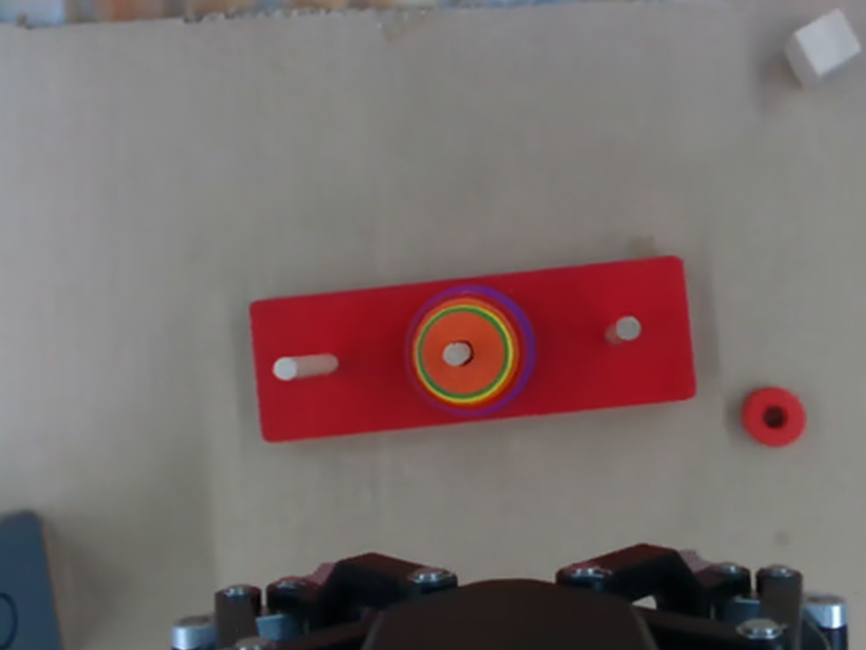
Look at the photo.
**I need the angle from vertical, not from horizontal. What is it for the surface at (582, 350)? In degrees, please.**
89°

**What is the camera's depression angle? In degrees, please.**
83°

